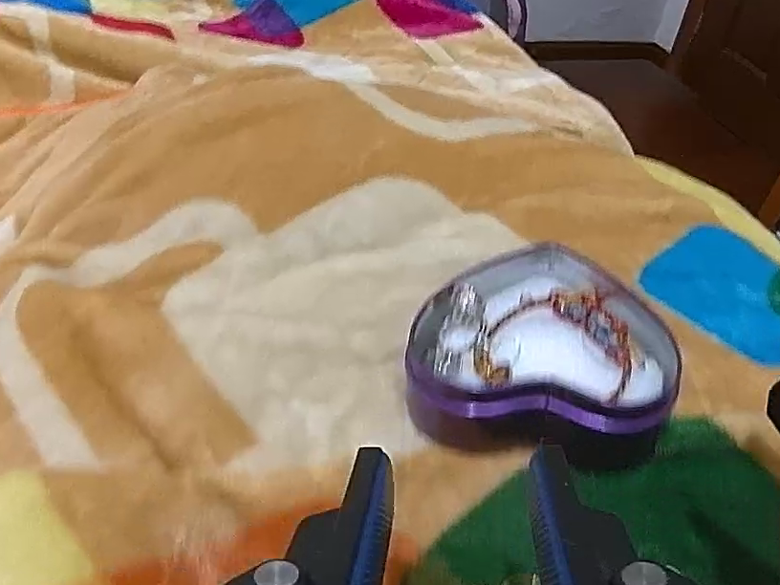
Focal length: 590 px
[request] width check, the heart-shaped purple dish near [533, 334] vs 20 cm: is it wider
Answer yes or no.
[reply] No.
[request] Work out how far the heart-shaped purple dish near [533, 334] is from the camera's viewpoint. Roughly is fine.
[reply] 24 cm.
